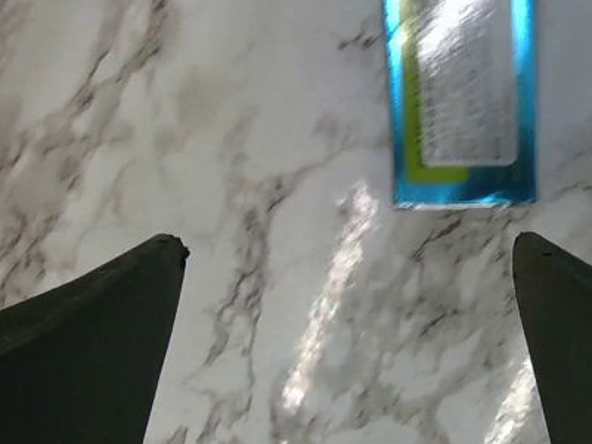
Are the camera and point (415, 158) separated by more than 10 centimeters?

yep

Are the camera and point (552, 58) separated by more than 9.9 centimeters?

yep

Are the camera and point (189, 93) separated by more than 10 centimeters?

yep

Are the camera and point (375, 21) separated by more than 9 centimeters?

yep

